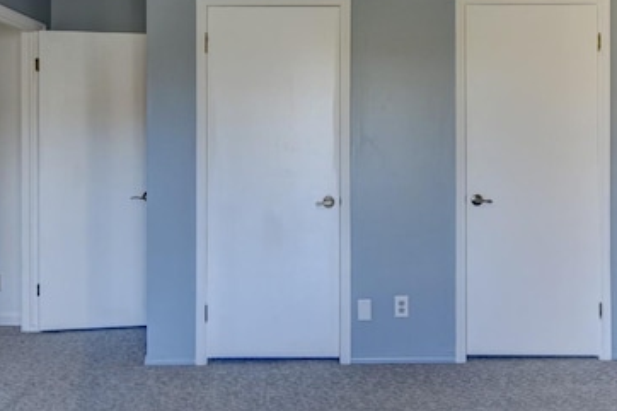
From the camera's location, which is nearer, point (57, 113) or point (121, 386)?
point (121, 386)

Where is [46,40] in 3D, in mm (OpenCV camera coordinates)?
(-1691, -1081, 3415)

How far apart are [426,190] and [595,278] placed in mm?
1061

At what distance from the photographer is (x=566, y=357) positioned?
2.97 metres

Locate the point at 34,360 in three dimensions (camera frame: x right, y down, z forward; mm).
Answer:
(-1530, 855, 3163)

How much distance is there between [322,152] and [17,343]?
223 centimetres

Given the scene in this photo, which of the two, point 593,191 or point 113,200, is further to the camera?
point 113,200

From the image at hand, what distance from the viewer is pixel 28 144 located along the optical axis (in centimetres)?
350

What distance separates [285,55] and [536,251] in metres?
1.77

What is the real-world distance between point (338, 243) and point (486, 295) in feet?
2.88

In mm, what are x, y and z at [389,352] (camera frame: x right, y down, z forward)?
(457, 802, 3002)

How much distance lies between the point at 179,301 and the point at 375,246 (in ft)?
3.71

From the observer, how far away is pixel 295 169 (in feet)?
9.67

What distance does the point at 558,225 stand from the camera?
2880 millimetres

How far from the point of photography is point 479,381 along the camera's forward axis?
9.02 feet

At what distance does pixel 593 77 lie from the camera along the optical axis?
9.07 feet

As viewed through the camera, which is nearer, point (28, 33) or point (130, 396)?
point (130, 396)

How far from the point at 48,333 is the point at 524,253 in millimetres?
2996

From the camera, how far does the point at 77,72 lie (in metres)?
3.47

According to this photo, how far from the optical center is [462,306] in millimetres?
2954

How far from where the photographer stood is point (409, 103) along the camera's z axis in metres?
2.86
